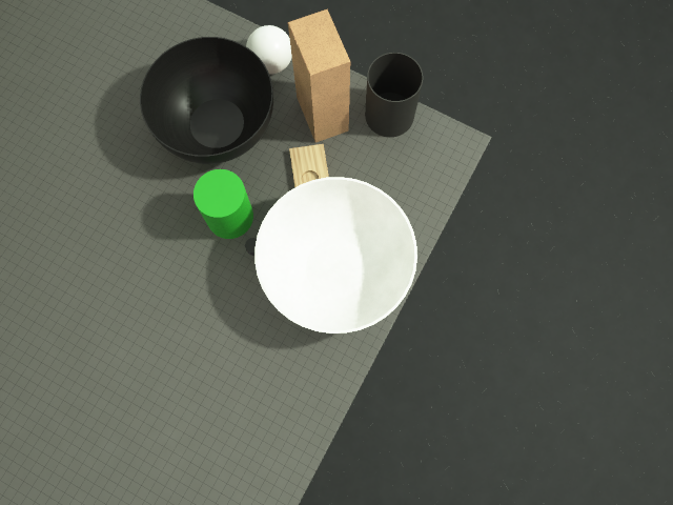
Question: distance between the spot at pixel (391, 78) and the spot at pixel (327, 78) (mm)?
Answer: 159

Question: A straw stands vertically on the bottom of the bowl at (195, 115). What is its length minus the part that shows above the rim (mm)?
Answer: 79

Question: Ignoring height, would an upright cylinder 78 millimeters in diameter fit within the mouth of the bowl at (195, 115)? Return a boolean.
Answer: True

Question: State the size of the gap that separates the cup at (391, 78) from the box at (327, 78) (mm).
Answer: 27

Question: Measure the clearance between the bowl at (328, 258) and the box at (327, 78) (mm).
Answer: 83

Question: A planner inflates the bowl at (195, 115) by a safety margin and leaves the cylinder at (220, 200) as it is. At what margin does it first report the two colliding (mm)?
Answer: 21

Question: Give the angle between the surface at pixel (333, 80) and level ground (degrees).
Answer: 90

